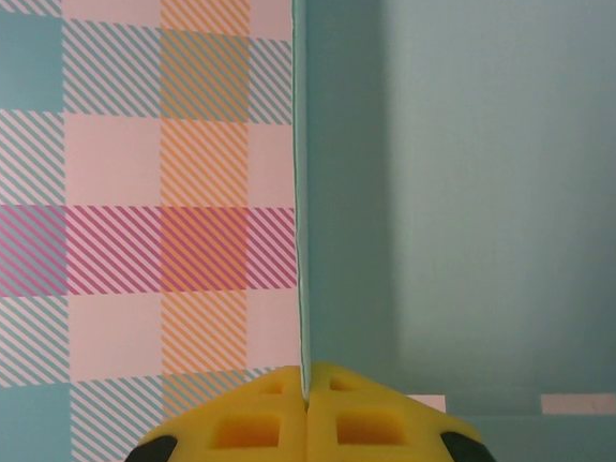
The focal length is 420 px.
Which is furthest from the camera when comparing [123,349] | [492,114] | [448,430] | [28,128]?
[123,349]

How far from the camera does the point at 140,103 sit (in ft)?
1.341

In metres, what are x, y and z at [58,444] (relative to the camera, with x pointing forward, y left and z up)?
(0.412, 0.248, -0.212)

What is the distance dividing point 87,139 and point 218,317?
218 mm

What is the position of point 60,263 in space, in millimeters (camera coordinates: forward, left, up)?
(401, 239, -31)

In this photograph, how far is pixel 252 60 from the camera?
16.96 inches

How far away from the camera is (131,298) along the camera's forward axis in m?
0.419

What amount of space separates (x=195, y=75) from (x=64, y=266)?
22.7 centimetres

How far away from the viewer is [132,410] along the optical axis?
42.7cm

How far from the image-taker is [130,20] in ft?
1.315

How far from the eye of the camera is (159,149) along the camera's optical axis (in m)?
0.416

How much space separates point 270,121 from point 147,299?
222 mm

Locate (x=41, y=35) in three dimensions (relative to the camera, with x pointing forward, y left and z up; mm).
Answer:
(383, 248, 181)

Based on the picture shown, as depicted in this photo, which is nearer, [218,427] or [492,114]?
[218,427]

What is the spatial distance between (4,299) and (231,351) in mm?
222

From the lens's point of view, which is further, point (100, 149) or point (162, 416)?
point (162, 416)

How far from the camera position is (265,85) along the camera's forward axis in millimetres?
436

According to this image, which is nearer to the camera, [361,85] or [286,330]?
[361,85]

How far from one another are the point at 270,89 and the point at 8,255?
0.301 meters

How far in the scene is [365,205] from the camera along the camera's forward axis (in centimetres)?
14.3

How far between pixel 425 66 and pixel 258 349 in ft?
1.227

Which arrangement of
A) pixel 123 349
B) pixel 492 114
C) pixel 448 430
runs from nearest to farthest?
pixel 448 430 → pixel 492 114 → pixel 123 349

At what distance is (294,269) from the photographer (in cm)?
45.8
